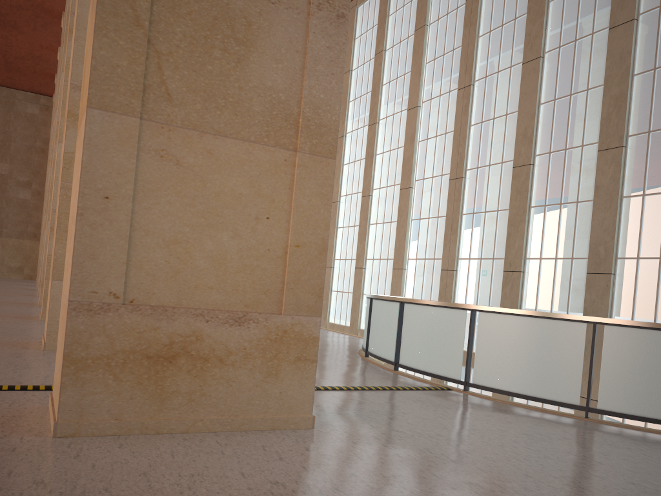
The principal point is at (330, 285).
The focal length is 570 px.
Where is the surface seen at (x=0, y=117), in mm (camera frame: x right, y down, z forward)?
(-30036, -15328, 52065)

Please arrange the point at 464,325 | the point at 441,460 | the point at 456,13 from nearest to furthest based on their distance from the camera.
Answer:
the point at 441,460 < the point at 464,325 < the point at 456,13

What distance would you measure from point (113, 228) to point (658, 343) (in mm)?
8496

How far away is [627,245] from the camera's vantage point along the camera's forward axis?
50.6 ft

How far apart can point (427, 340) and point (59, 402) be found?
8.24 metres

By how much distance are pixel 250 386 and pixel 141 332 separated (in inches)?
58.5

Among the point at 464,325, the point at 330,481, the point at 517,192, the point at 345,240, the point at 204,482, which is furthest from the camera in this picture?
the point at 345,240

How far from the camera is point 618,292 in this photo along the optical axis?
15526 mm

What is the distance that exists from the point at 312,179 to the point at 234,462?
3.58 metres

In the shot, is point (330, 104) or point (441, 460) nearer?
point (441, 460)

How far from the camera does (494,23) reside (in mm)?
20853

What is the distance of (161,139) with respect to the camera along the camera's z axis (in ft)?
21.2

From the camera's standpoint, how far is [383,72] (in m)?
27.4

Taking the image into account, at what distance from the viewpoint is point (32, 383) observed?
8560 mm

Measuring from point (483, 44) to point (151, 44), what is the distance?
17907mm

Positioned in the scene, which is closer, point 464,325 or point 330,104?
point 330,104

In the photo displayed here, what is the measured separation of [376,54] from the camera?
27954mm

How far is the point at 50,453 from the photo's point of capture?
5.53m

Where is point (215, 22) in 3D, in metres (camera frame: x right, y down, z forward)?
(-1.34, -3.08, 6.70)

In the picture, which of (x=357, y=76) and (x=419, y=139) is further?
(x=357, y=76)

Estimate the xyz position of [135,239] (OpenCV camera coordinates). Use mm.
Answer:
(-2176, -509, 6386)

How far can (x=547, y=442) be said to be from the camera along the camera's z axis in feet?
25.9

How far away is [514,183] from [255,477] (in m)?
16.2
